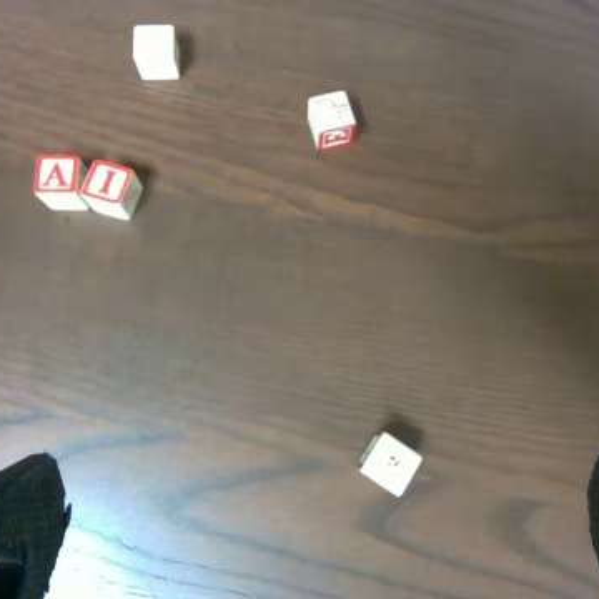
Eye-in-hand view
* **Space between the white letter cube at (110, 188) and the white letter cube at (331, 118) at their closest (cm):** 13.6
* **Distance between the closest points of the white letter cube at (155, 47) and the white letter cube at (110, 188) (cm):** 8.8
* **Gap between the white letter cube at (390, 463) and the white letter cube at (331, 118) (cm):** 22.5
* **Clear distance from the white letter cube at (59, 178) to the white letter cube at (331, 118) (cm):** 17.1
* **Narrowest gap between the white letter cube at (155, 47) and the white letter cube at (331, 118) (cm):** 10.9
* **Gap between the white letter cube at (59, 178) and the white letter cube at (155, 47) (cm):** 9.0
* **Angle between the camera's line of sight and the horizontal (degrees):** 76
